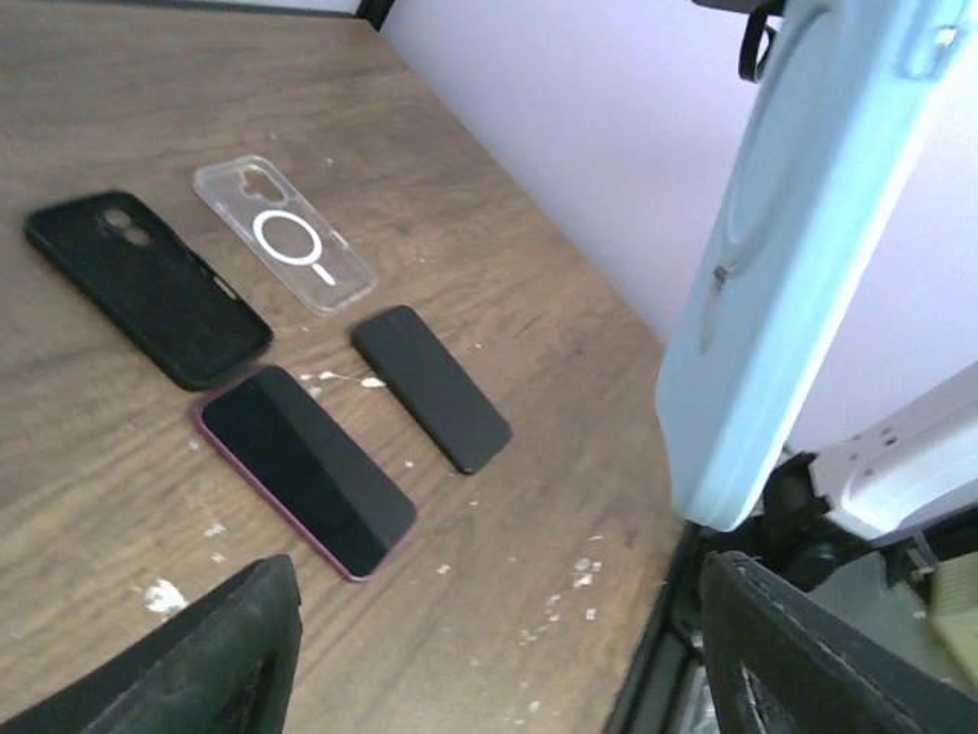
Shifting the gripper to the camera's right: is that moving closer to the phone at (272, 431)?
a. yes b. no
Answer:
b
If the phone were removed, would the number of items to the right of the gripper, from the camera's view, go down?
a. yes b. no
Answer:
b
